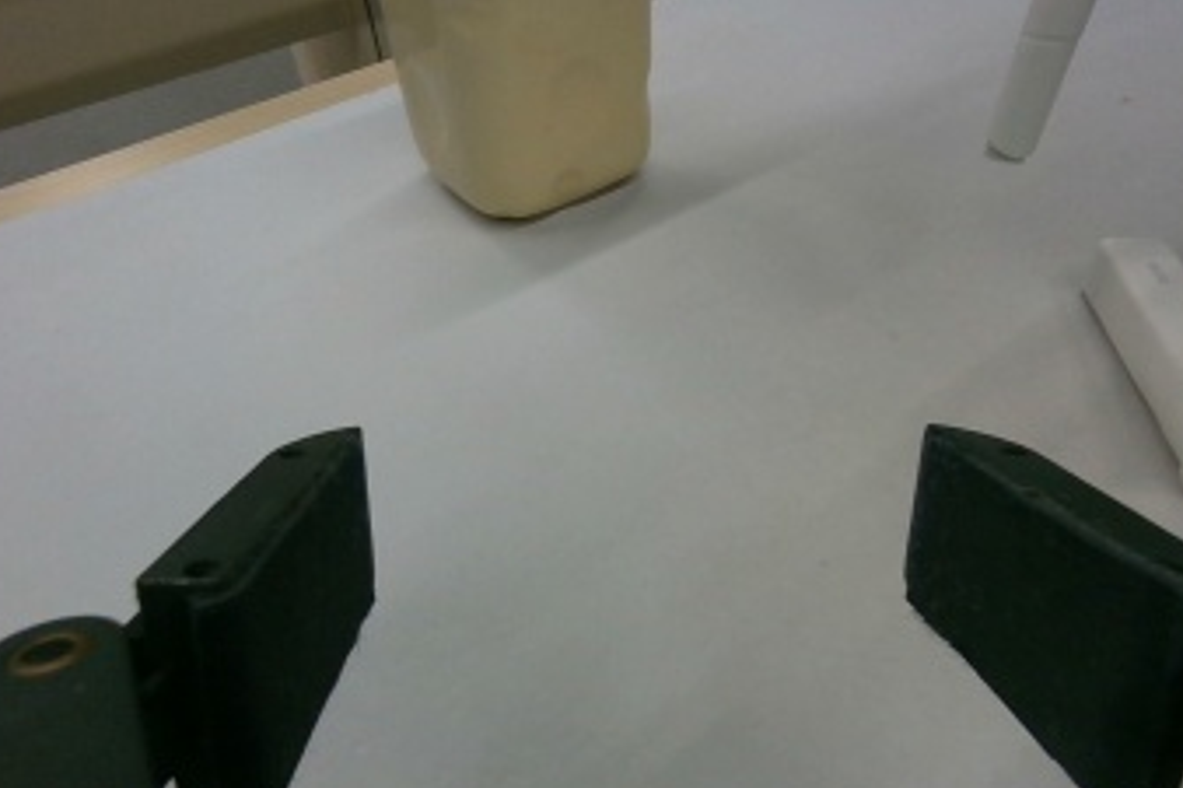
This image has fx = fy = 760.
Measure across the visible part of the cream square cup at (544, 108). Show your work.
Real size ~ 9.7 cm
Edges: (407, 108), (649, 108)
Size in the image = 649 - 407 = 242 px
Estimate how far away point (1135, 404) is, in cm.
21.6
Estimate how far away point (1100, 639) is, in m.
0.071
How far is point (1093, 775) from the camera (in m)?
0.073
